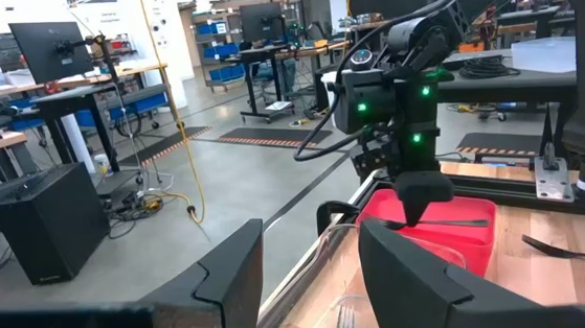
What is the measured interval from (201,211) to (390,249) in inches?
101.15

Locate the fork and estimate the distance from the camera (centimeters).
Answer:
(435, 224), 56.5 centimeters

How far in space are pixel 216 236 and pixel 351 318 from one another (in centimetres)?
186.4

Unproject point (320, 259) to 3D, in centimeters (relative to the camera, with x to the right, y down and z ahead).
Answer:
(4.4, 15.1, 53.0)

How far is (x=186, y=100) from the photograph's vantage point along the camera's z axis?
6.01 meters

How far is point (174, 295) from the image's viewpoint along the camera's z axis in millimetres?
59

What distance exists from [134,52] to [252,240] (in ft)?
18.06

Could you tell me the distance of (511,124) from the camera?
3.18 meters

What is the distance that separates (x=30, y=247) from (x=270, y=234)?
4.485 feet

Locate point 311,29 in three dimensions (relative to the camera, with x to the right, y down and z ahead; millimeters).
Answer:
(279, -2043, 5224)

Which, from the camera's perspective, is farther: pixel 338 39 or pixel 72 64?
pixel 338 39

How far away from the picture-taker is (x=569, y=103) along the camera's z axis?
803mm

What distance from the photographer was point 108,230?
239.0cm

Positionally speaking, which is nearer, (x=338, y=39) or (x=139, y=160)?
(x=139, y=160)

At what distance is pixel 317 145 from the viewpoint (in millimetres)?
3436

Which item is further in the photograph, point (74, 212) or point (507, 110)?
point (507, 110)

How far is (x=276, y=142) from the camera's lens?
12.230 feet

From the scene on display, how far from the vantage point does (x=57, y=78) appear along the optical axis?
96.46 inches
